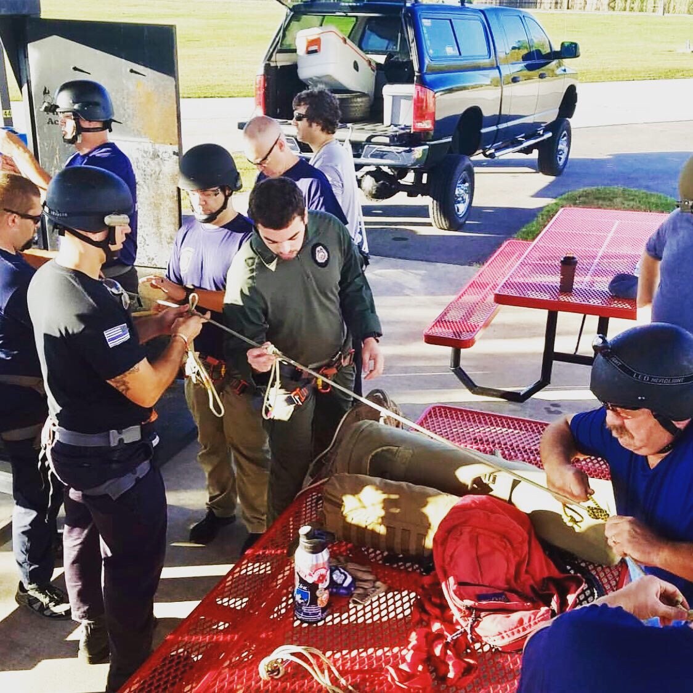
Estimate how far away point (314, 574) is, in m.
2.69
